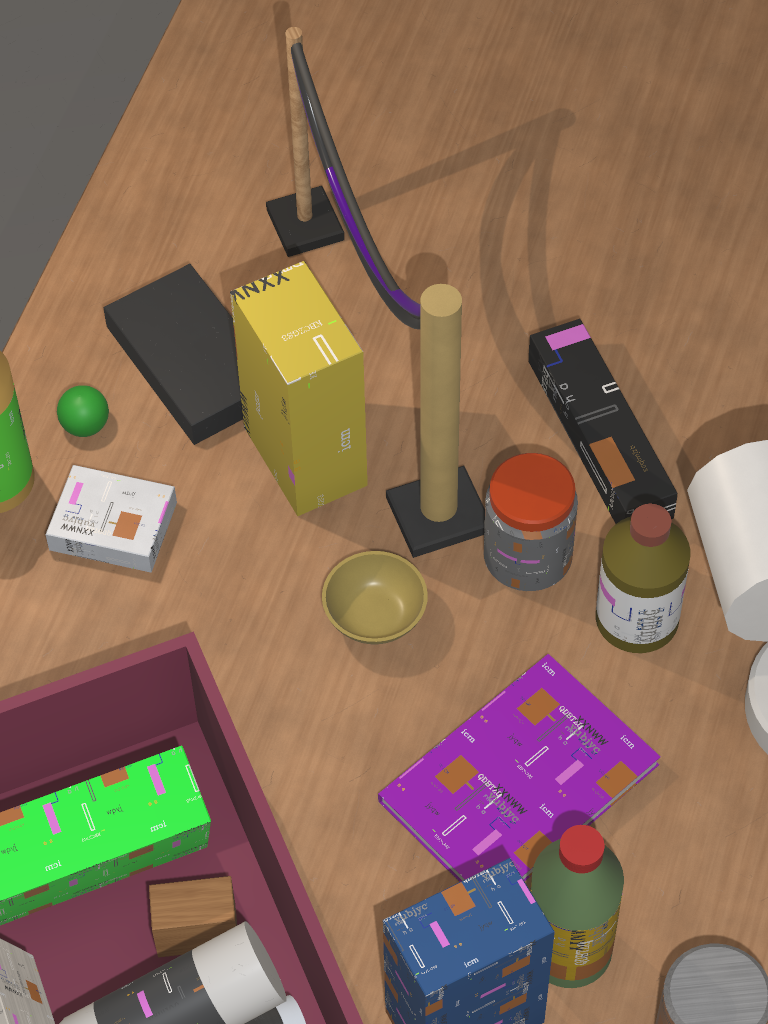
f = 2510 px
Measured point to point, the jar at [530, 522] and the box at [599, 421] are 0.5 feet apart.
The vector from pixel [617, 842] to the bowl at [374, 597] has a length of 0.9 feet.
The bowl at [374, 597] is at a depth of 6.5 feet.
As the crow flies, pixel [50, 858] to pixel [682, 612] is 1.8 feet.
